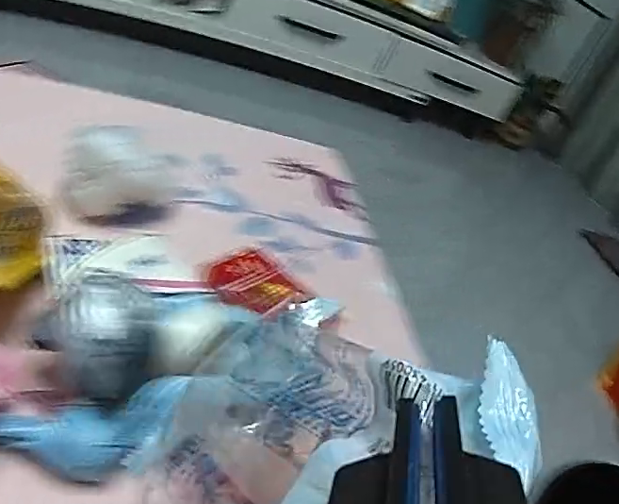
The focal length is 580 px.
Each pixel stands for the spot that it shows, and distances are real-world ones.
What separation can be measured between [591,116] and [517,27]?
0.660 meters

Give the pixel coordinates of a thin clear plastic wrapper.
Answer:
[509, 410]

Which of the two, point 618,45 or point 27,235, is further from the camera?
point 618,45

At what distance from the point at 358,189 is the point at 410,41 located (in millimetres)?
744

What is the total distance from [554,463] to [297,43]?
154.3 centimetres

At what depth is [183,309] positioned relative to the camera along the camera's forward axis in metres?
0.324

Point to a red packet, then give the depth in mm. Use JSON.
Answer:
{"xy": [254, 282], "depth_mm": 413}

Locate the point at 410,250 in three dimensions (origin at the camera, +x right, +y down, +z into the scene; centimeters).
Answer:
(25.1, -0.4, 143.3)

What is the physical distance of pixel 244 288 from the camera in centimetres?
40.3

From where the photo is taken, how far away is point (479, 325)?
1.287 metres

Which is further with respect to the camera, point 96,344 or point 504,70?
point 504,70

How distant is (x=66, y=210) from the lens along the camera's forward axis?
0.425m

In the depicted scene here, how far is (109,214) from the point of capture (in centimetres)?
42.8

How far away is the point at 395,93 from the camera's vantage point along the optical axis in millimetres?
2100

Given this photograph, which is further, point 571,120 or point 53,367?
point 571,120

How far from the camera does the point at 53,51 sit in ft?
5.093

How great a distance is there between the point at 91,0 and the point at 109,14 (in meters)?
0.091

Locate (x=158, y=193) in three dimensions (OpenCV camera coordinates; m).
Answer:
(-0.117, -0.045, 0.436)

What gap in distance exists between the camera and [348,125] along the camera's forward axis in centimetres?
191.5
